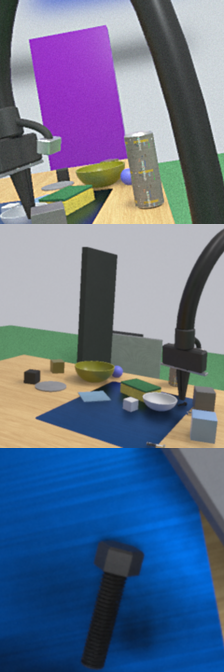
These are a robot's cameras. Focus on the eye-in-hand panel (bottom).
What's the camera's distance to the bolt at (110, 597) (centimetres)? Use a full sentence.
Looking through the camera, the bolt at (110, 597) is about 12.5 cm away.
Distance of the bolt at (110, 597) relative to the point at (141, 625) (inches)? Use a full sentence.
distance from the point at (141, 625) to the bolt at (110, 597) is roughly 0.5 in
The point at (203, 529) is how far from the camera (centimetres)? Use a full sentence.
The z-distance from the camera to the point at (203, 529) is 12.8 cm.
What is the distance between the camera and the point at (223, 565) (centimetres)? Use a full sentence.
Along the camera's viewing axis, the point at (223, 565) is 12.9 cm out.
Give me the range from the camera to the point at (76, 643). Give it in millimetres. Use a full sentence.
Looking through the camera, the point at (76, 643) is about 135 mm away.
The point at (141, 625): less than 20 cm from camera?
Yep.
